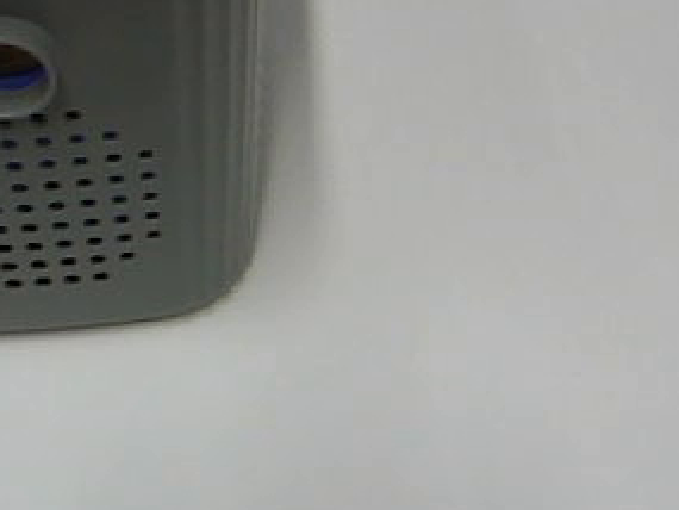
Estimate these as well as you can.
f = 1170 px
How far back from the lens is the spot at pixel (98, 115), in centimetres?
35.8 centimetres
Need to know how much deeper the spot at pixel (558, 151) is than the spot at pixel (65, 237). Report lengths in centimetres.
13.2 centimetres
The spot at pixel (339, 268) or the spot at pixel (25, 473): which one is nearer the camera?
The spot at pixel (25, 473)
What's the depth to the spot at pixel (463, 146), in centimetres?
53.1 centimetres
Q: distance between the spot at pixel (248, 213) and the spot at pixel (339, 268), in centimetres?
5.4 centimetres
